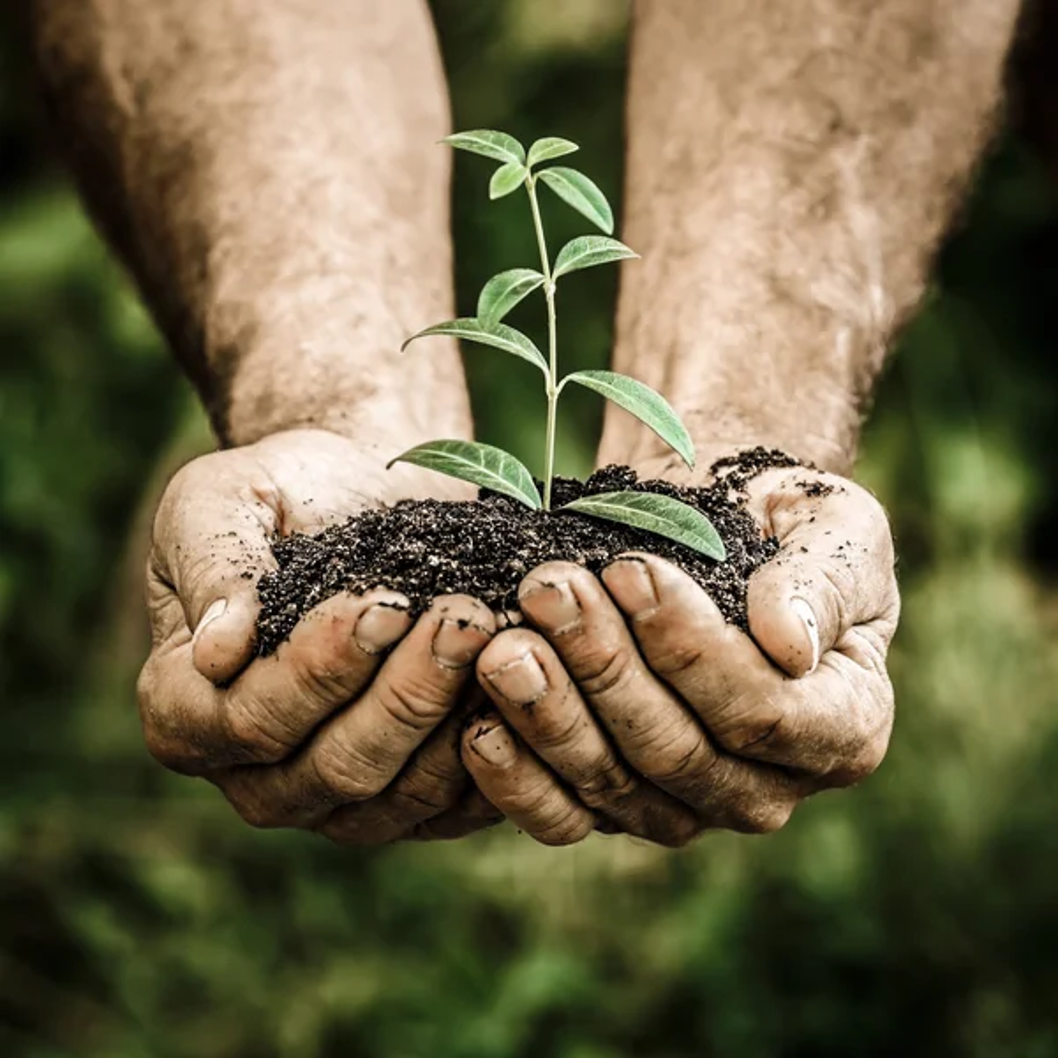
Estimate how far from the lens the surface at (723, 736) is.

Approximately 0.582 metres.

Between the surface at (824, 164) and the young plant @ (524, 348), what's the distance?

Approximately 0.224 metres.

Estimate depth: the surface at (607, 785).

Approximately 0.589 metres.

How far away does the young plant @ (524, 348) sit from the point where this was shot?

Approximately 0.600 metres.

How far away does the surface at (873, 170) sit from the point where this was shot?

Approximately 0.786 metres.

What's the range from the camera to the surface at (824, 164)?

Approximately 0.779 metres.

I want to know how far the surface at (873, 170) is from the surface at (607, 785).

Approximately 0.301 metres.

